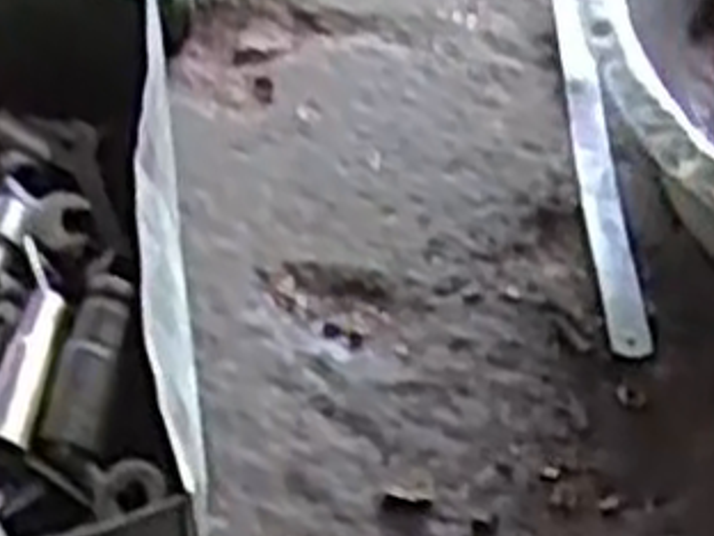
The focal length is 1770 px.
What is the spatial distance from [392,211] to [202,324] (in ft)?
0.425

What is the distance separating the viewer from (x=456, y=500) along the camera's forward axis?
0.798 m

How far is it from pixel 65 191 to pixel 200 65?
8.41 inches

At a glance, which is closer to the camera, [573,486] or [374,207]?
[573,486]

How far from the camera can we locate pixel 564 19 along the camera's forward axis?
1.008m

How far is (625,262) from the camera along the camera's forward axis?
0.887 m

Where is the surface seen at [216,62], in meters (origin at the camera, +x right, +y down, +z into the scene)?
(-0.080, -0.116, 1.021)

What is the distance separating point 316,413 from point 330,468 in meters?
0.033

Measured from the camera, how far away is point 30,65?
2.861 feet

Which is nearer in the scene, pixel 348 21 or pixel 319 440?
pixel 319 440

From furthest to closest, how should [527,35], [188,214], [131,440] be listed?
[527,35] → [188,214] → [131,440]

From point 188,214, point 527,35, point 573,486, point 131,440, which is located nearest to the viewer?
point 131,440

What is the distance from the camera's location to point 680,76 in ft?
3.187

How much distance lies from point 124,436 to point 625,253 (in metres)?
0.296

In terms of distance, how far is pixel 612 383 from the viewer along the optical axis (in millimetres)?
850

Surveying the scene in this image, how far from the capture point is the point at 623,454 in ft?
2.703

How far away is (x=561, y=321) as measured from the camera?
34.59 inches

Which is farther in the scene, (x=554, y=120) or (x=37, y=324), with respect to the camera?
(x=554, y=120)

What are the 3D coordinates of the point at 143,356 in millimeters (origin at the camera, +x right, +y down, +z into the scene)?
(-90, 37, 745)

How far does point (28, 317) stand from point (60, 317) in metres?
0.015

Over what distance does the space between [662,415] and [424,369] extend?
116mm

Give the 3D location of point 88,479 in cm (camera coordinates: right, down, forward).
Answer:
(-11.3, 8.9, 74.0)

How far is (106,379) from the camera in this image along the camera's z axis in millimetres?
743
